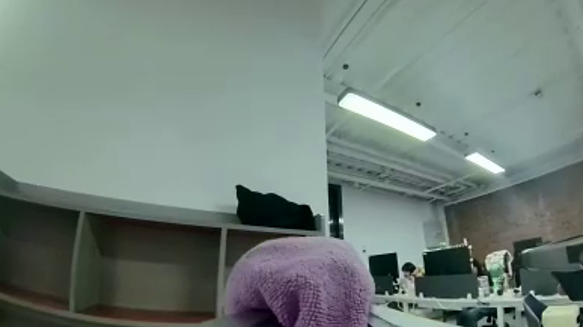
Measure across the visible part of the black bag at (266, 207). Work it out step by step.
Physical size ≈ 20.5 cm
Edges: (238, 204), (312, 212)
Size in the image = √((312 − 238)² + (212 − 204)²) = 74 px
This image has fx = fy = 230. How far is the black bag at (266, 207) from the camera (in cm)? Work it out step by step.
Depth = focal length × physical size / size in the image = 230 × 20.5 / 74 = 63.7 cm
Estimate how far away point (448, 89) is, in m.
2.213
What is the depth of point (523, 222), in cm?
369.4
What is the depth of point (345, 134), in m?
3.059
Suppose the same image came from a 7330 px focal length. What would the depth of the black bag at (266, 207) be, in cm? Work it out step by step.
Depth = focal length × physical size / size in the image = 7330 × 20.5 / 74 = 2030.6 cm
